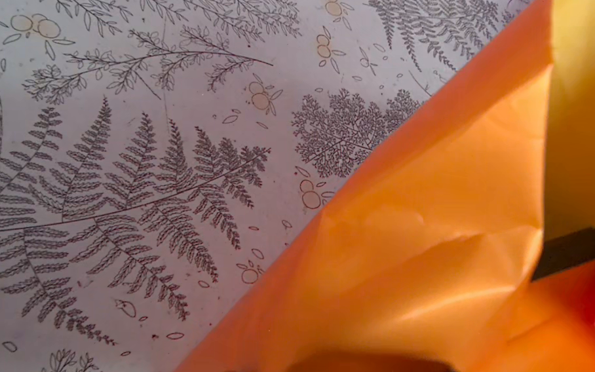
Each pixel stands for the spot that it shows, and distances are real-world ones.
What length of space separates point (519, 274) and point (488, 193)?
0.049ft

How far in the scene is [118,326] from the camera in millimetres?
188

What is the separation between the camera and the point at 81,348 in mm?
182

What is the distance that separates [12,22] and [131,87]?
0.053 meters

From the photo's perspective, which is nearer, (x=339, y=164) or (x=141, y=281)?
(x=141, y=281)

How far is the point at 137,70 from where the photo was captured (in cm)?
21.7

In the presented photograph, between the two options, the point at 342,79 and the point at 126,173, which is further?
the point at 342,79

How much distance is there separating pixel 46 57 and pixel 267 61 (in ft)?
0.341

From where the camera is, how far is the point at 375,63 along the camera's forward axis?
0.926 ft

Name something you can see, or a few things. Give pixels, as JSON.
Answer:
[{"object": "gift box", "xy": [565, 254]}]

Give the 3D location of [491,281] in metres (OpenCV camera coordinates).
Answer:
(0.035, 0.016, 0.078)

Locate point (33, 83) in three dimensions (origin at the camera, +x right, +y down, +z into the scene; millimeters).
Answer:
(-111, -42, 198)

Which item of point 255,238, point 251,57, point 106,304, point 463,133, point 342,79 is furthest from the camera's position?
point 342,79

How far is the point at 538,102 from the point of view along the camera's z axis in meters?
0.077

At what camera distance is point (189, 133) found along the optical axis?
8.62 inches

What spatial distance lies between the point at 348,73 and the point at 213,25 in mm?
85

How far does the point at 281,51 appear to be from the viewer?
0.253 meters

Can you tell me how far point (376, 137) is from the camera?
0.264 m
